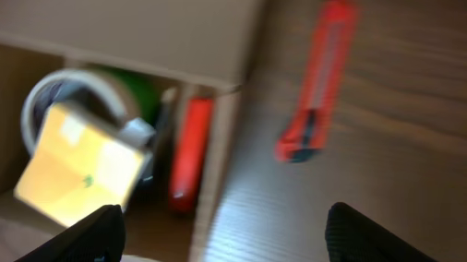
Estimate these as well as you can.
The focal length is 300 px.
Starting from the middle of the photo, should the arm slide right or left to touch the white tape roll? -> left
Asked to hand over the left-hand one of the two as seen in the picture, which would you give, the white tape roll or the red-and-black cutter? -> the white tape roll
